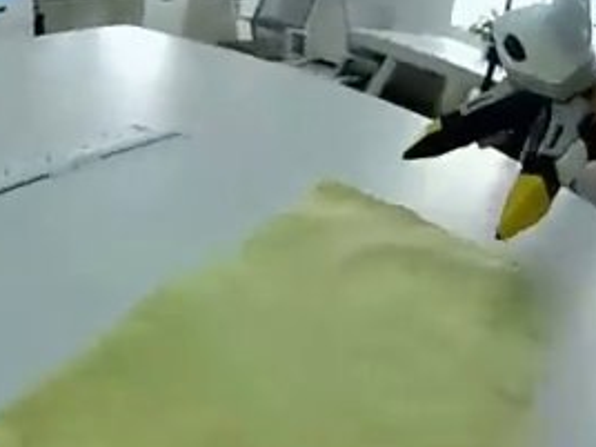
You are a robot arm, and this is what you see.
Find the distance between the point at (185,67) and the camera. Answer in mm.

738 millimetres.

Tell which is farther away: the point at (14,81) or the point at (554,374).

The point at (14,81).

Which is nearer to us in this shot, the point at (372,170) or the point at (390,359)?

The point at (390,359).

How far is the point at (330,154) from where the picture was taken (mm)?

515 millimetres.

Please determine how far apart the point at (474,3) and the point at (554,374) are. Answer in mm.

4865 millimetres.

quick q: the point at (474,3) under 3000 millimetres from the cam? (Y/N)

N.

